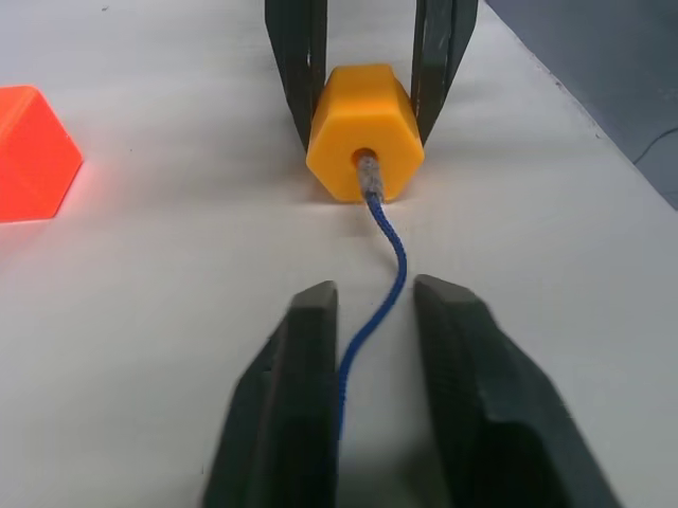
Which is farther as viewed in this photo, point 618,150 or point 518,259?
point 618,150

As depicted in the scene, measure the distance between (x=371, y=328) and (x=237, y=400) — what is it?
1.55 inches

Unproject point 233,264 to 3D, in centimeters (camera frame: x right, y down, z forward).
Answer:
(-2.9, 0.3, 11.4)

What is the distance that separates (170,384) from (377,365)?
0.154 ft

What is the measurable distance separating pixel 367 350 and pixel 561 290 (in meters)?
0.051

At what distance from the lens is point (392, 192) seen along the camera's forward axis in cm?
12.0

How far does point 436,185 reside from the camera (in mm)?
127

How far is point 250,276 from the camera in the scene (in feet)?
0.362

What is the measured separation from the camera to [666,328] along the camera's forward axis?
94 millimetres

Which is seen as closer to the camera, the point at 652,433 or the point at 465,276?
the point at 652,433

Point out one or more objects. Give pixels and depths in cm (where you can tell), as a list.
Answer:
- orange block (32, 153): 12.0 cm
- blue lace (398, 284)
- yellow block (366, 148): 10.8 cm

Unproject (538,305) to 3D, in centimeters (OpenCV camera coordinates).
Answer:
(4.8, 1.3, 10.0)

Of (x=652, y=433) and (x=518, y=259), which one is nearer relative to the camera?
(x=652, y=433)

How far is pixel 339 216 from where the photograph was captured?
0.122 metres

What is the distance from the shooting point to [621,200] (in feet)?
0.392

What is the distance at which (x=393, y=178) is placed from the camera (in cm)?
11.6

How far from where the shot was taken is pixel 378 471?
79mm
